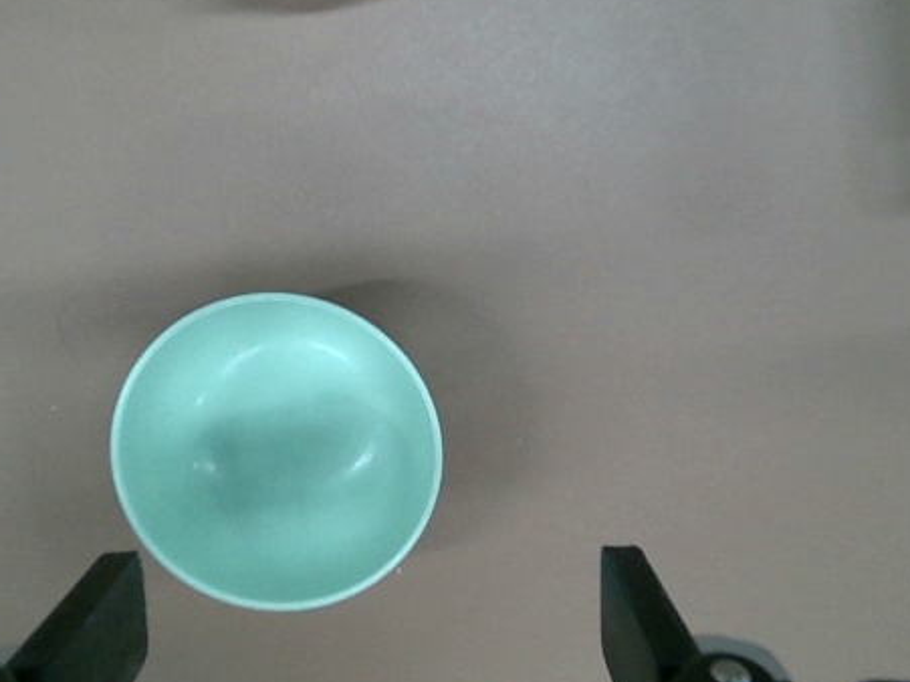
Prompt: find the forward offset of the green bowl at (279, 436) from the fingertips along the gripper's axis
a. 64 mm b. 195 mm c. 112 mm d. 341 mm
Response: b.

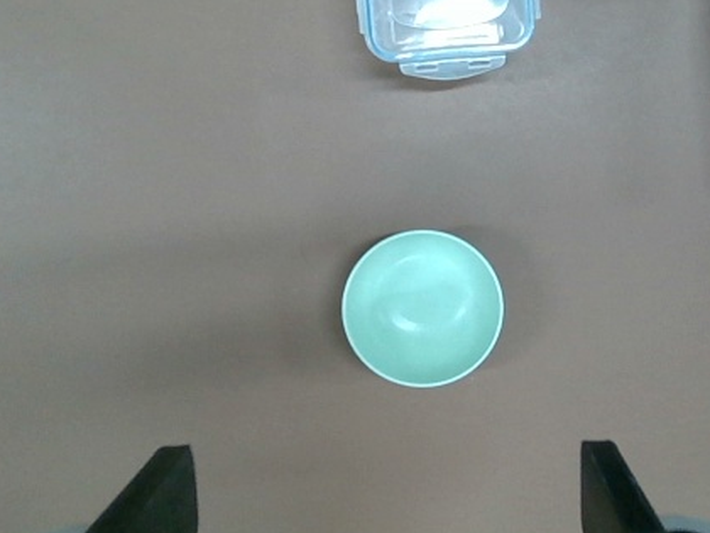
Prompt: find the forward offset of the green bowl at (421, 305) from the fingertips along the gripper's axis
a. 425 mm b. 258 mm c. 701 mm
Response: a.

